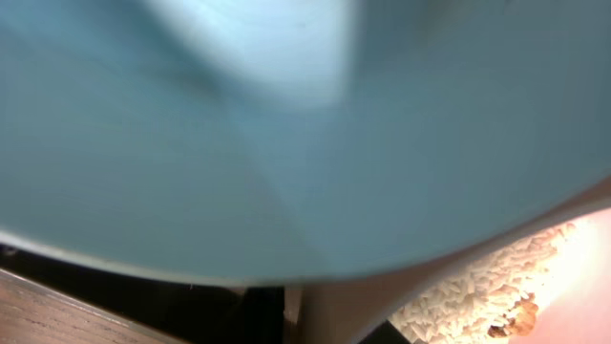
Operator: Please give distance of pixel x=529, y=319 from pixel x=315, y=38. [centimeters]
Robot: 12.6 cm
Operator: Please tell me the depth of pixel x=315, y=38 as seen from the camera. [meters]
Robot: 0.073 m
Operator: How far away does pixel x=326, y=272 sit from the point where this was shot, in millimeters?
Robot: 54 mm
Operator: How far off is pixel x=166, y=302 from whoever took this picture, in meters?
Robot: 0.089 m
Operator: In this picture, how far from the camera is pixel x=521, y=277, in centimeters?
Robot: 10.8 cm
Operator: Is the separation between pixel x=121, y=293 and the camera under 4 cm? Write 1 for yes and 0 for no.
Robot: 0
